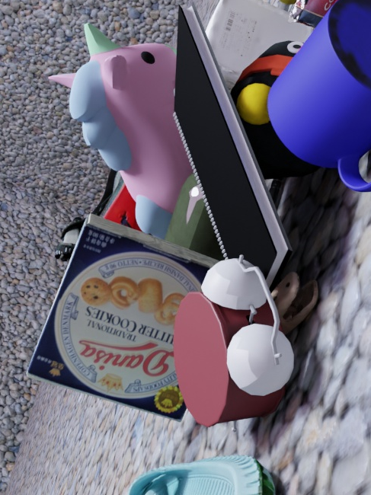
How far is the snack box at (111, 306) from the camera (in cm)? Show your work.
Endpoints: (150, 235), (103, 398)
Physical size ~ 14.8 cm
Apparent size = sqrt((150 - 103)**2 + (398 - 235)**2) = 170 px
Focal length ~ 700 px
Depth = focal length * physical size / apparent size = 700 * 14.8 / 170 = 60.9 cm
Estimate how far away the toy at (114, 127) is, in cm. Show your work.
Endpoints: (84, 23), (179, 196)
Physical size ~ 19.9 cm
Apparent size = sqrt((179 - 84)**2 + (196 - 23)**2) = 197 px
Depth = focal length * physical size / apparent size = 700 * 19.9 / 197 = 70.7 cm
